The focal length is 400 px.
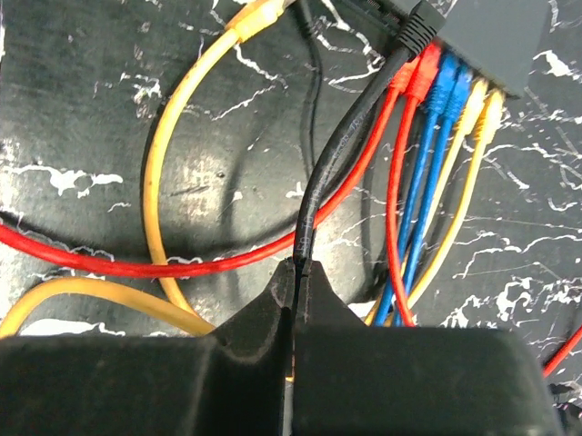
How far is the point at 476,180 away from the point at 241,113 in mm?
172

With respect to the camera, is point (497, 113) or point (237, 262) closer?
point (237, 262)

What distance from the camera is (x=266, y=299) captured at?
0.332ft

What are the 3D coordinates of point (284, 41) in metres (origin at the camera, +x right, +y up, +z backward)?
(-0.003, 0.090, -0.203)

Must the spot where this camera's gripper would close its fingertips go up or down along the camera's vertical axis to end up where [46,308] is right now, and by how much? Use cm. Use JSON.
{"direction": "down", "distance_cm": 1.9}

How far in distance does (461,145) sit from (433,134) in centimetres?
3.1

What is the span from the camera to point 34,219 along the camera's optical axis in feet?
0.549

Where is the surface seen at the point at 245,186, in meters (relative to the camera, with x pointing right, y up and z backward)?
(-0.022, 0.016, -0.202)

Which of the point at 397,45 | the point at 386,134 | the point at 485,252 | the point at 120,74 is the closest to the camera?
the point at 397,45

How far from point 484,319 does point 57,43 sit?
30.6 centimetres

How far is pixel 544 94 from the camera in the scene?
29.2 centimetres

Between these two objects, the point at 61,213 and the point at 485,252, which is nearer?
the point at 61,213

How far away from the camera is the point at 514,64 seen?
0.239 meters

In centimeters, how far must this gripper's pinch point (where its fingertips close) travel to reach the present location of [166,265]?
6.1

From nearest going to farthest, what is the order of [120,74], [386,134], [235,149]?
[120,74] < [235,149] < [386,134]

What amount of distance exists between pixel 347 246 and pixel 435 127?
0.095 meters

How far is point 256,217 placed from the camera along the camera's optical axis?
0.674 ft

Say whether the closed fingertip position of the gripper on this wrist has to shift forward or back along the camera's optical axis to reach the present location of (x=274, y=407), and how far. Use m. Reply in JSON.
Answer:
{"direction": "back", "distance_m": 0.086}

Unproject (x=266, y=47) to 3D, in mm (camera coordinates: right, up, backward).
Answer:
(-12, 85, -199)

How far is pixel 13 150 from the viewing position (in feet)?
0.533

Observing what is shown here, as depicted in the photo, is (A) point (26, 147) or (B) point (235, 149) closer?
(A) point (26, 147)

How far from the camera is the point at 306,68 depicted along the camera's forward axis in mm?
209

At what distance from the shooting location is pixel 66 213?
172 mm

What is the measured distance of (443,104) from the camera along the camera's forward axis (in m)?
0.230

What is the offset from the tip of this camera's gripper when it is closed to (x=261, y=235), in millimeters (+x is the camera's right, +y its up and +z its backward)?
(-19, 10, -58)

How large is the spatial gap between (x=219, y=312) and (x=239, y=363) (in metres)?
0.164

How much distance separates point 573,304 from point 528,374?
0.392 metres
